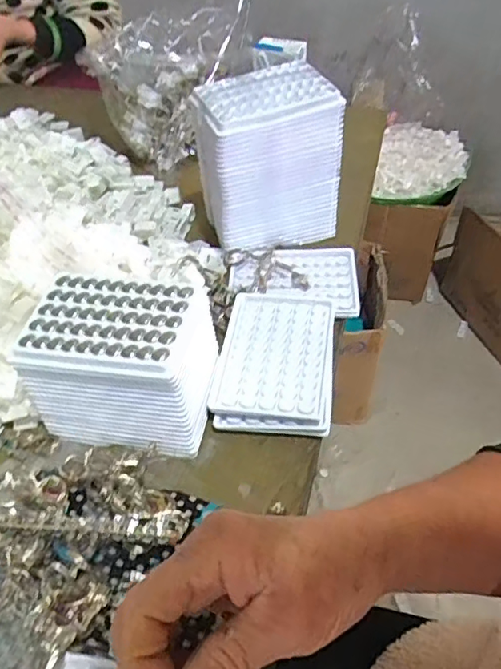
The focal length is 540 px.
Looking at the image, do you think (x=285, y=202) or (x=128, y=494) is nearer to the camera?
(x=128, y=494)

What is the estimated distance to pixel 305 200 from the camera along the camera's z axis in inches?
22.44

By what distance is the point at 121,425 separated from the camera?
1.386 ft

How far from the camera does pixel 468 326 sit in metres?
1.39

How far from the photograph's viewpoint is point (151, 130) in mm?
713

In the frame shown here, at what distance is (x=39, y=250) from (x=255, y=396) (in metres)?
0.24

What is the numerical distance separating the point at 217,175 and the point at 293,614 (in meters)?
0.41

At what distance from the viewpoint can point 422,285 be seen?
1454 millimetres

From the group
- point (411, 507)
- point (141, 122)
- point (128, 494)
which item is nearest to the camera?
point (411, 507)

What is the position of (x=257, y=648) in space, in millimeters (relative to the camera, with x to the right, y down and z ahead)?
(3, 126, 216)

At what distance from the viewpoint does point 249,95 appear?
50.7cm

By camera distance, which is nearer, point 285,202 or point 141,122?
point 285,202

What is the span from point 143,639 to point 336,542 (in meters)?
0.09

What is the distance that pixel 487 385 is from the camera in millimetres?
1344

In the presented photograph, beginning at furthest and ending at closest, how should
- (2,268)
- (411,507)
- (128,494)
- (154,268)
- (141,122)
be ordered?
(141,122)
(154,268)
(2,268)
(128,494)
(411,507)

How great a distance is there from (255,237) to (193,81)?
29.2 centimetres

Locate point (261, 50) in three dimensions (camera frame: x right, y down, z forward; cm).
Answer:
(1.5, -39.5, 74.7)

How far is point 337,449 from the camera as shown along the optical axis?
3.985 feet

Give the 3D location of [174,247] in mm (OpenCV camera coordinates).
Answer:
(-83, -94, 584)

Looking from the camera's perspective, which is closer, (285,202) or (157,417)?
(157,417)

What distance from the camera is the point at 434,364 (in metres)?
1.37

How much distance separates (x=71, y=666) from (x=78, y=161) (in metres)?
0.60

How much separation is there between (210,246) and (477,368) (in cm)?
100.9
